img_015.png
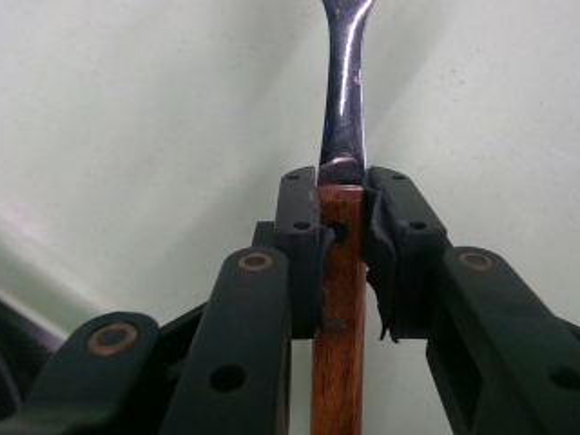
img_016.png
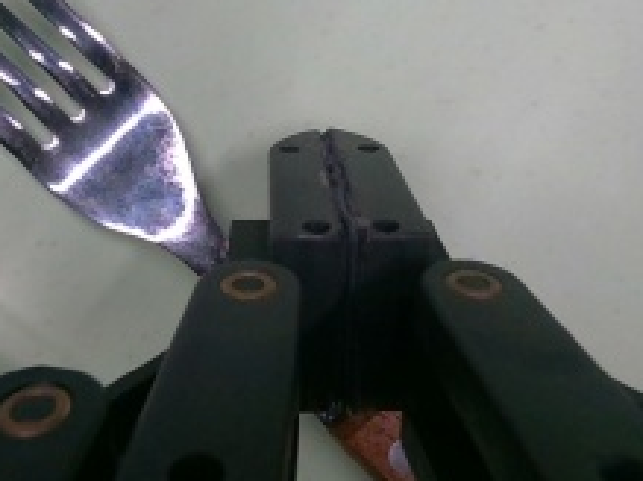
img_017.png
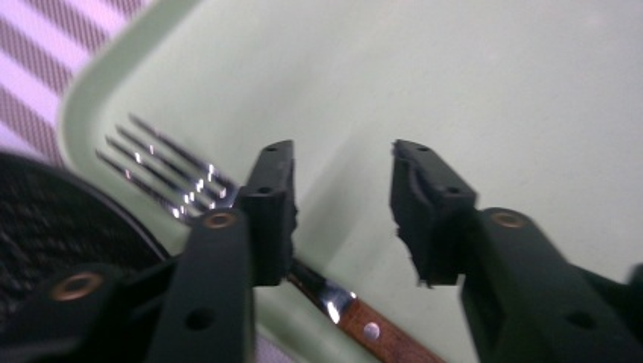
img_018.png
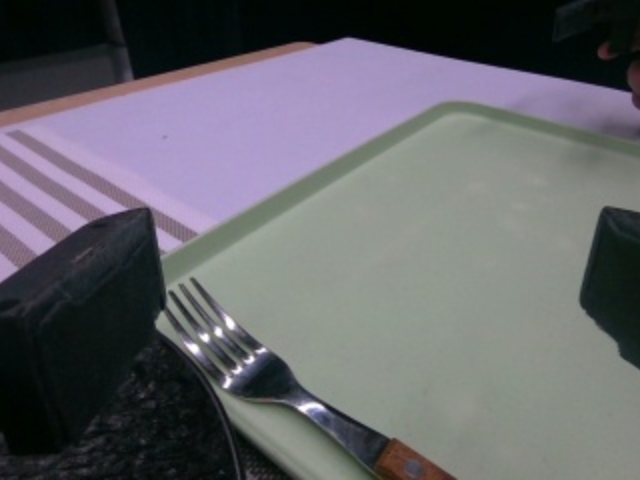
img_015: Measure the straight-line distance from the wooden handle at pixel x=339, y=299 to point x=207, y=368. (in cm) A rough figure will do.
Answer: 5 centimetres
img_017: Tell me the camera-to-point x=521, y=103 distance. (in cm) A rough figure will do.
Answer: 15 centimetres
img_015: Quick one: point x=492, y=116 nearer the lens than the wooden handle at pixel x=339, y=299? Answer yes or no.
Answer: no
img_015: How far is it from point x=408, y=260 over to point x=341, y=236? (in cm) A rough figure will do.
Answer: 2 centimetres
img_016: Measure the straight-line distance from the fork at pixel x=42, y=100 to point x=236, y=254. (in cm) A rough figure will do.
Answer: 5 centimetres
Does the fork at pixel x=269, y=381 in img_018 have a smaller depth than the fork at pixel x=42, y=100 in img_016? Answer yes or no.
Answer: no
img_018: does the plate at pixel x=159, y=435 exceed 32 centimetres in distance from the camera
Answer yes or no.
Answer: no
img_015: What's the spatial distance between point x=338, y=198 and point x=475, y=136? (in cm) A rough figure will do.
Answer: 7 centimetres
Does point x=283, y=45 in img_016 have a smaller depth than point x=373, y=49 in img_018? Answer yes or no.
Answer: yes
